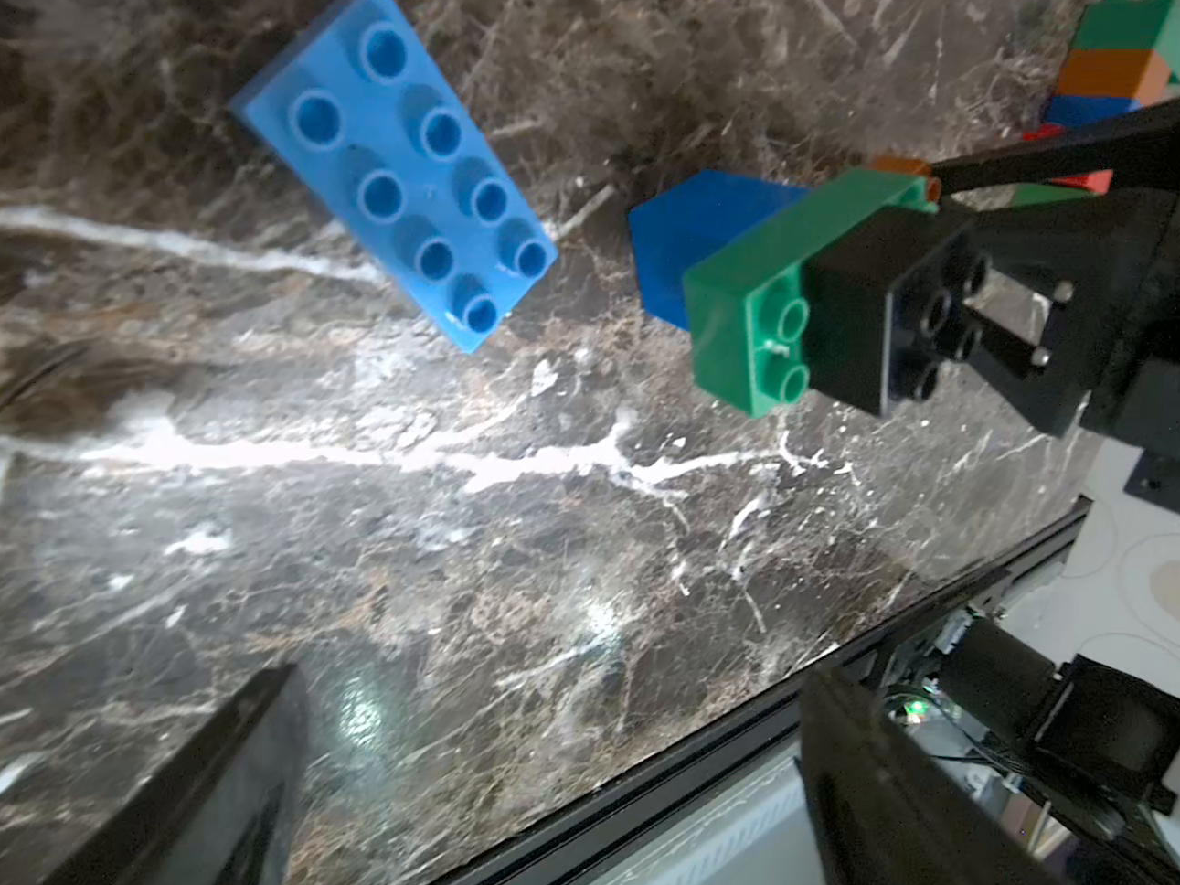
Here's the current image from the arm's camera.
Question: Wider than 1.3 centimetres? I mean the light blue oblong lego brick located at (350,103). (Y/N)
Answer: Y.

Question: How far off is the orange brick located at (1106,72) from the light blue oblong lego brick located at (350,103)?
Answer: About 34.7 centimetres.

Question: Distance of the orange brick located at (1106,72) from the lens?
Answer: About 28.1 centimetres.

